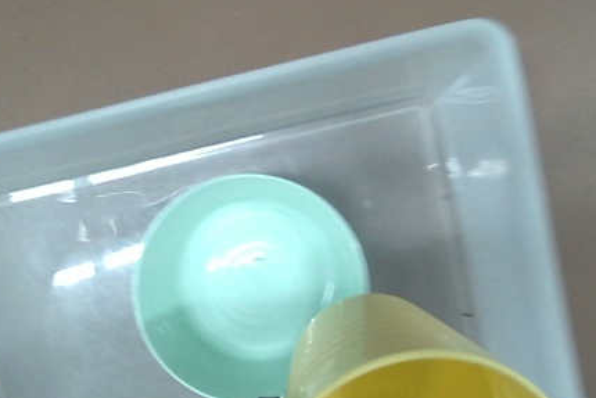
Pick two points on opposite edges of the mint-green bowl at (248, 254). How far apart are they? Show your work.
Physical size ≈ 12.6 cm
Edges: (167, 369), (311, 193)
Size in the image = √((311 − 167)² + (369 − 193)²) = 227 px
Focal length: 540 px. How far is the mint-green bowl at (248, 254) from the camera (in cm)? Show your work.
Distance = focal length × physical size / size in the image = 540 × 12.6 / 227 = 30.0 cm
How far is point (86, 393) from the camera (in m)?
0.325
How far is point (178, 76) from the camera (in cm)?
31.1
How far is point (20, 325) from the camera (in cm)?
32.1
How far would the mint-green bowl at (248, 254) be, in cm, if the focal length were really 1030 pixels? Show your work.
Distance = focal length × physical size / size in the image = 1030 × 12.6 / 227 = 57.2 cm
